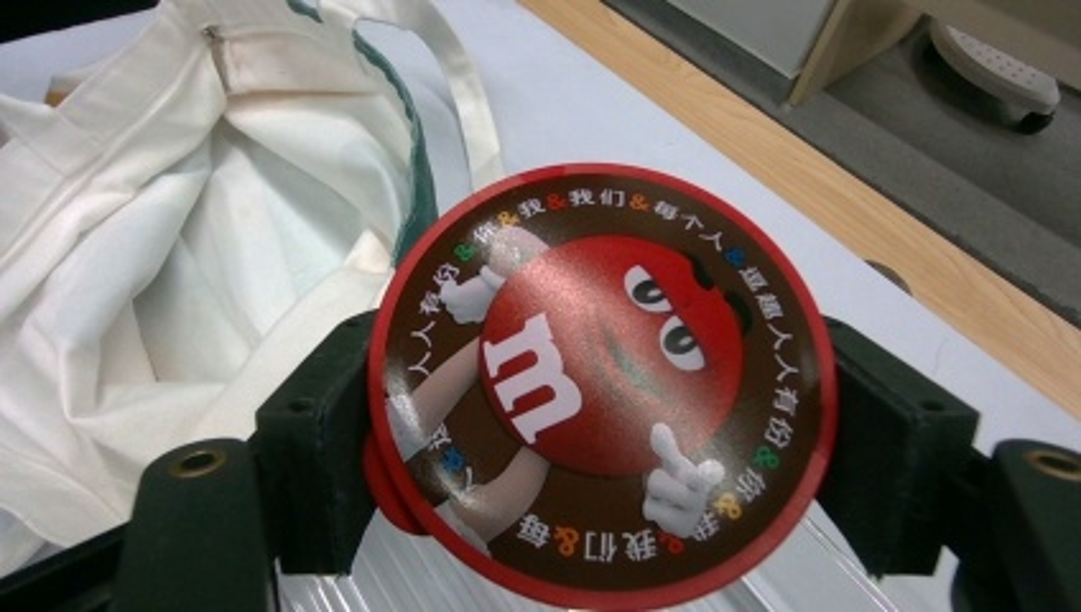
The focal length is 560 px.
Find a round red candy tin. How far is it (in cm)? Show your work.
Position in the image: (602, 383)
Edge pixels: (370, 386), (834, 386)
Span in pixels = 834 − 370 = 464 px
True span ≈ 6.6 cm
Distance = focal length × true span ÷ span in pixels = 560 × 6.6 ÷ 464 = 8.0 cm
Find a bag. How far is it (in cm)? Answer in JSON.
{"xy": [220, 197], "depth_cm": 34.8}
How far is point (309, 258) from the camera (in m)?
0.330
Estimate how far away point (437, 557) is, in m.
0.245
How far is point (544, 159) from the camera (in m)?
0.391
